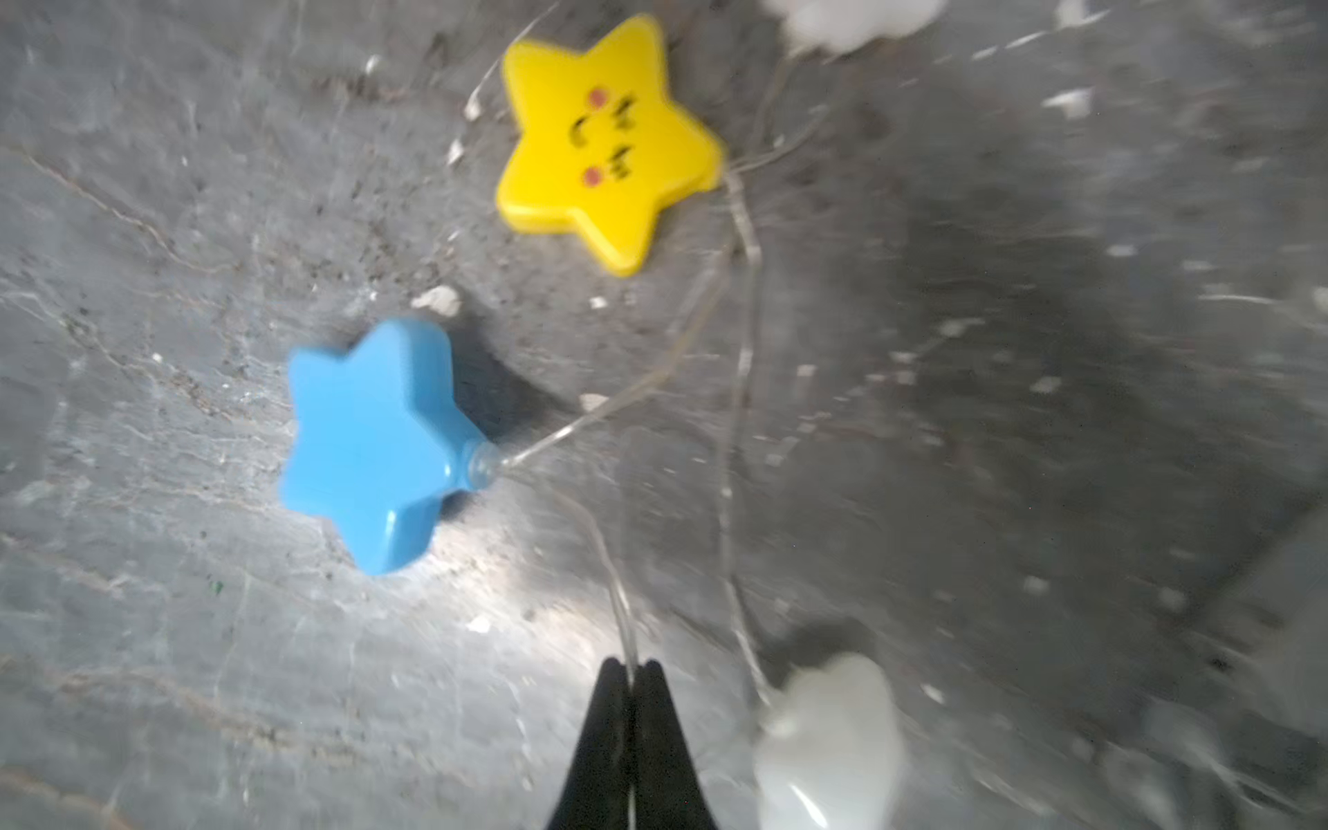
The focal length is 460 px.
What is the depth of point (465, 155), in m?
0.13
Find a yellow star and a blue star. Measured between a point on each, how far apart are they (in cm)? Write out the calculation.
Yellow star: at (612, 145), depth ≈ 11.9 cm
Blue star: at (375, 447), depth ≈ 11.5 cm
Offset across the image ≈ 9.3 cm
Depth offset = 11.9 - 11.5 = 0.4 cm
Total distance = sqrt(offset across the image^2 + depth offset^2) = sqrt(9.3^2 + 0.4^2) = 9.3 cm
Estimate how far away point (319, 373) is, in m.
0.12
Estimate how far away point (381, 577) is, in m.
0.14
